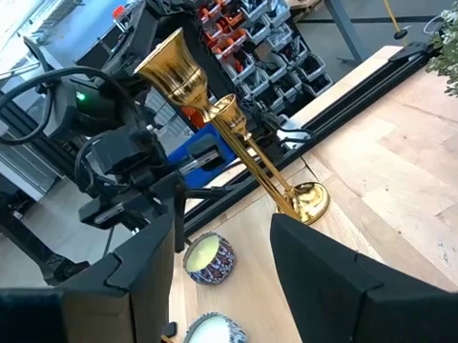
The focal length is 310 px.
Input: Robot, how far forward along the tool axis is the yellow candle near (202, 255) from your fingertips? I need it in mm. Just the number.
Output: 216
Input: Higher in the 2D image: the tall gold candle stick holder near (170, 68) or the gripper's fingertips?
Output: The tall gold candle stick holder near (170, 68)
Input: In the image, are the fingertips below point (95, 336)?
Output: No
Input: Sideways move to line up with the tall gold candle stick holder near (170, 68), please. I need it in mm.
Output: left 21
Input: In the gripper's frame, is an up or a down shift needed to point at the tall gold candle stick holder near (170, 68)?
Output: up
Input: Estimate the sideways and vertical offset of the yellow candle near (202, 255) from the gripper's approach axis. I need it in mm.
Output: right 2 and down 168
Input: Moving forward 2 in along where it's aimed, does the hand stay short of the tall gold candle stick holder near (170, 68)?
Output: Yes
